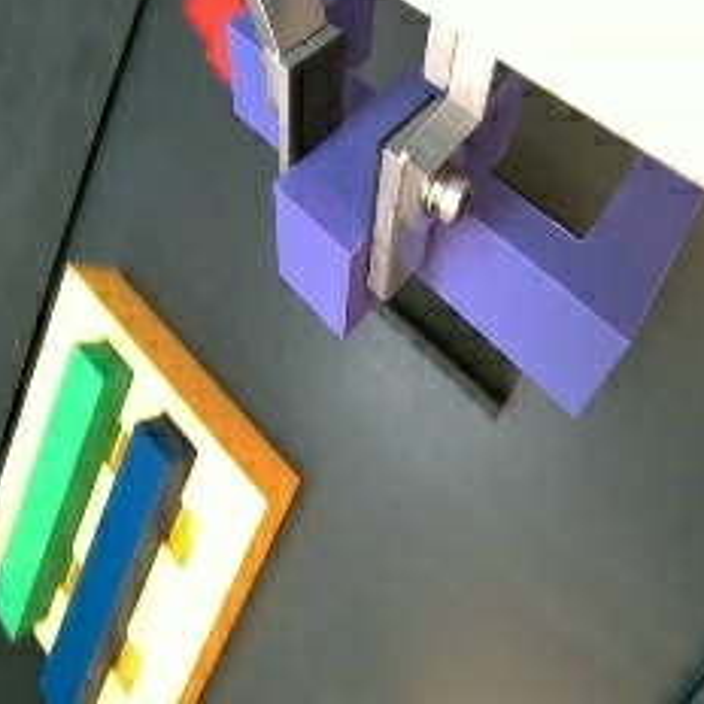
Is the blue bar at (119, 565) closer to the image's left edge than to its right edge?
yes
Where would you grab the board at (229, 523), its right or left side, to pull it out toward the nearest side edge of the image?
left
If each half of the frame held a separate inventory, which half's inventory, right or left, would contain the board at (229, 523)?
left
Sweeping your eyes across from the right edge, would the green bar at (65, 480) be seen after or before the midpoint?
after
